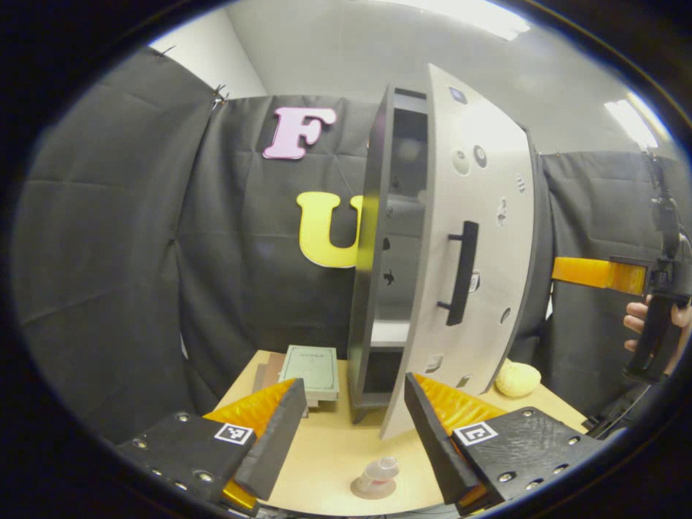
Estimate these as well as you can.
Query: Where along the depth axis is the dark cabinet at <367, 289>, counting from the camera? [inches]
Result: ~19.1 in.
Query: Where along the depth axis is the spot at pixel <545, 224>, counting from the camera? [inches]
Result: ~38.4 in.
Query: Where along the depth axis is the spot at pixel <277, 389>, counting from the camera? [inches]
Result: ~4.7 in.
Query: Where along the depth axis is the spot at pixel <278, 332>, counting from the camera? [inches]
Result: ~38.8 in.
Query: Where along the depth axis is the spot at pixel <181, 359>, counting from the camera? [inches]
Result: ~30.9 in.
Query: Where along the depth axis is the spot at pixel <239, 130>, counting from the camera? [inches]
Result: ~35.8 in.
